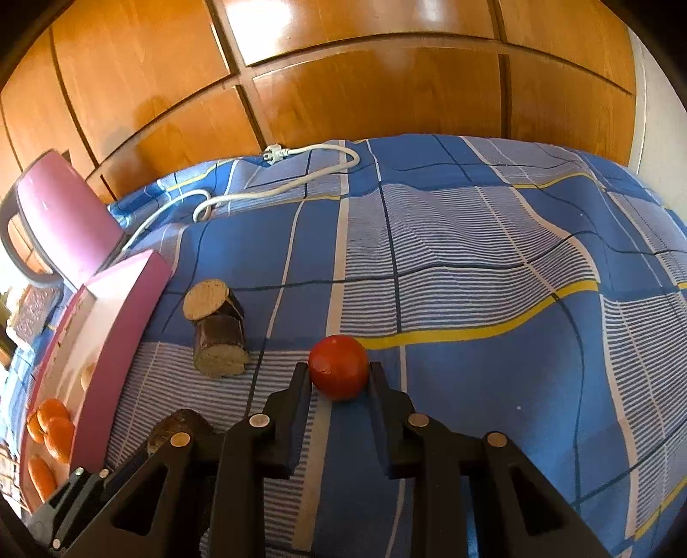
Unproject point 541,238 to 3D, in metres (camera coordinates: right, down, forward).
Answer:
(0.152, -0.046, 0.151)

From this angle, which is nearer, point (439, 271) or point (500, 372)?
point (500, 372)

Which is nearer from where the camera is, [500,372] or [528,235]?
[500,372]

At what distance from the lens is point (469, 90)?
0.832 feet

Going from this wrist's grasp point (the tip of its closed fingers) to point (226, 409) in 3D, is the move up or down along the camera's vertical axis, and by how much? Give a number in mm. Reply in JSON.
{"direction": "down", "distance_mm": 23}

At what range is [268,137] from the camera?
1.116ft

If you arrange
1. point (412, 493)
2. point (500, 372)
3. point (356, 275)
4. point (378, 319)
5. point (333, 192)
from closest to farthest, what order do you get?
point (412, 493)
point (500, 372)
point (378, 319)
point (356, 275)
point (333, 192)

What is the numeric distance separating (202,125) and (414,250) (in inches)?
15.30

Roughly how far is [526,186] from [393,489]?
273 mm

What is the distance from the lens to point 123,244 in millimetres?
317

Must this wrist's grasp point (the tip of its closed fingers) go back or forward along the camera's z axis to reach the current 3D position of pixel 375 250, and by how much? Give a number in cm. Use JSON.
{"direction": "forward", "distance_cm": 5.0}

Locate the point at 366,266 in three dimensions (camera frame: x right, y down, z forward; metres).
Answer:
(0.019, -0.021, 0.171)

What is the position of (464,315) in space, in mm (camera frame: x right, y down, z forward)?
(68, 9, 131)

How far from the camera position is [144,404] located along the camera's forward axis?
0.433 ft

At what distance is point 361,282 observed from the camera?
0.16m

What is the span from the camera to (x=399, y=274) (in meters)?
0.16

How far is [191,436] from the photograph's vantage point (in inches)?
2.56

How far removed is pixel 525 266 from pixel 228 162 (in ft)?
1.31

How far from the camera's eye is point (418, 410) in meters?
0.11

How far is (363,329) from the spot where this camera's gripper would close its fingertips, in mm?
27

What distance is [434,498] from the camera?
0.152ft

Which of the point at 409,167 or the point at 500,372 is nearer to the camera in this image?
the point at 500,372

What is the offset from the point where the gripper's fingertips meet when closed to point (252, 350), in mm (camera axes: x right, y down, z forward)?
(-51, -7, 19)

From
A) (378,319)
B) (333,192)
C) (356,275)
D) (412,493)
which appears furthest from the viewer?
(333,192)

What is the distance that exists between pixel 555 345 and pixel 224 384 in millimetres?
181

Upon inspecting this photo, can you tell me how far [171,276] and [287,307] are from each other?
0.14 m

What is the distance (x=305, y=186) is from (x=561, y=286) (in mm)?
246
